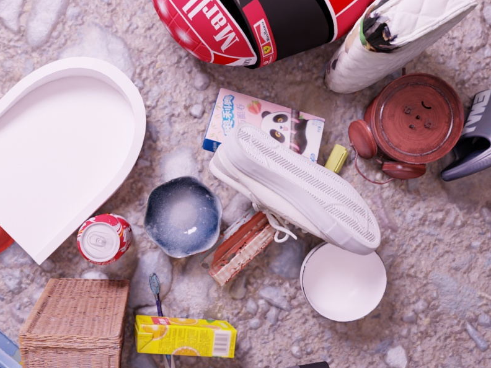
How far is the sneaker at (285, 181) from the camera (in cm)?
73.6
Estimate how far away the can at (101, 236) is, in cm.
76.6
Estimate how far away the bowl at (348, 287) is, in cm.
78.5
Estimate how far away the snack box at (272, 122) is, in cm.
77.6
